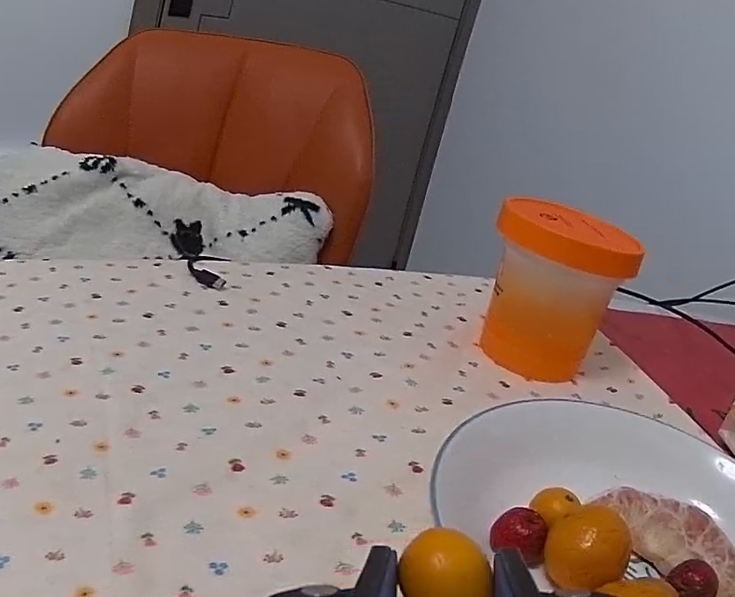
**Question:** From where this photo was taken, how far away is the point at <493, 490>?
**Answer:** 0.285 m.

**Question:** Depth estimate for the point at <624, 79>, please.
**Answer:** 1.190 m.

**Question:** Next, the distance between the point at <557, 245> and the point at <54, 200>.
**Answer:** 0.635 m.

